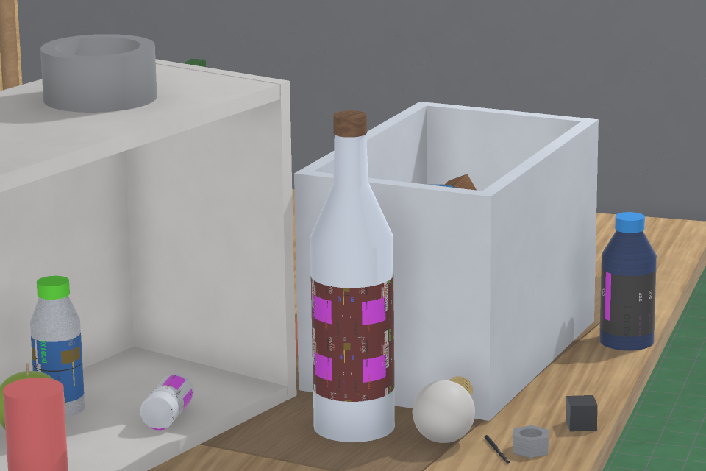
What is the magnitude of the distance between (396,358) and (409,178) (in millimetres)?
278

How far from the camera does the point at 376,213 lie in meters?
1.996

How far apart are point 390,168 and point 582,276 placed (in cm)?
22.7

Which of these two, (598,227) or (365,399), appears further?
(598,227)

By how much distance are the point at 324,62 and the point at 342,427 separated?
2875 millimetres

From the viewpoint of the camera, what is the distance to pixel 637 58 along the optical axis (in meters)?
4.717

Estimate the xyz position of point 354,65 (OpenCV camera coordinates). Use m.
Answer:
(0.004, -0.373, 4.843)

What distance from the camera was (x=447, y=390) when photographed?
200.9 centimetres

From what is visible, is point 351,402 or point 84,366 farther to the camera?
point 84,366

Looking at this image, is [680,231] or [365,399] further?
[680,231]

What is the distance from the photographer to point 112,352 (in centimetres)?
221.8

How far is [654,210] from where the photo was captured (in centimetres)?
481.0

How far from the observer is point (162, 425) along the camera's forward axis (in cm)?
203.1

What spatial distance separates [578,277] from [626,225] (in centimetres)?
8.1

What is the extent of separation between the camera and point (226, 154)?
6.903ft

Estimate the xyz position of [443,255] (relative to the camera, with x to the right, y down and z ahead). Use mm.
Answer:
(84, 19, 2052)

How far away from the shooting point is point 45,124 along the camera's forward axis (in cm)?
191.4
